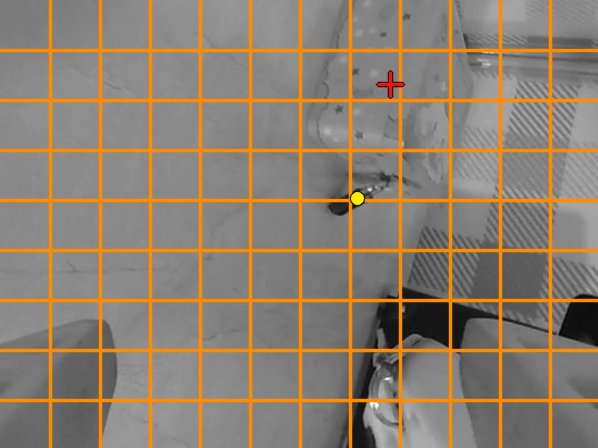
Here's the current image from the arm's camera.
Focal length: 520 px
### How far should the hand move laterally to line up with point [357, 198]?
Right: 61 mm.

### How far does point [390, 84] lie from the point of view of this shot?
359 mm.

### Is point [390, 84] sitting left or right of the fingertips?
Right.

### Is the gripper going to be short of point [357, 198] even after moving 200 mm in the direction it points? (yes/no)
Yes.

